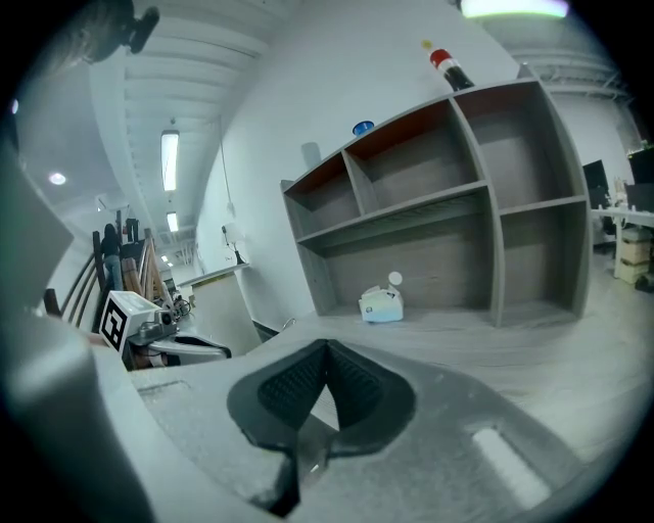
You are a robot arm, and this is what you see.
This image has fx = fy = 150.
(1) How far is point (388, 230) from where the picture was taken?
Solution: 19.3 inches
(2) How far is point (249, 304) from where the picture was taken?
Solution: 63.1 inches
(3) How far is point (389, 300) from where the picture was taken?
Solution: 18.4 inches
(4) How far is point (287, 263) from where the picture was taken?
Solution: 36.1 inches
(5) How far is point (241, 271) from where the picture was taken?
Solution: 58.9 inches
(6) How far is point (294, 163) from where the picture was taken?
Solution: 26.9 inches
